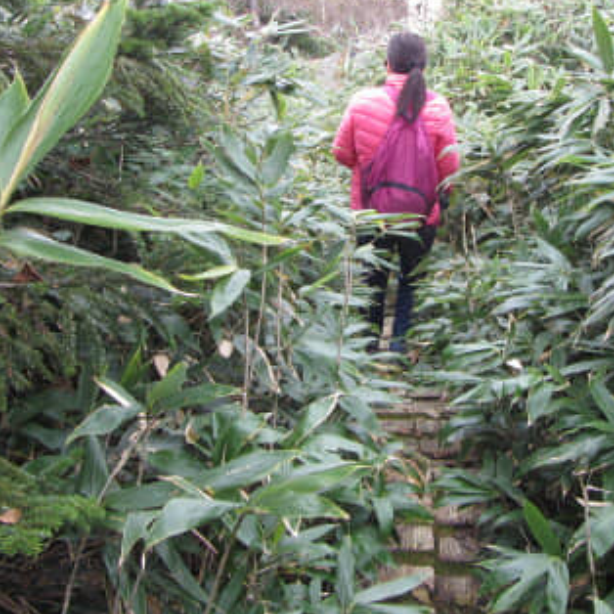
Question: I want to know how far the person hiking is from the camera. Reply in plain English.
Answer: Relative to the camera, the person hiking sits at a depth of 4.18 metres.

Question: Length of the person hiking? Reply in plain English.
Answer: Judging from the image, the person hiking is about 1.52 metres long.

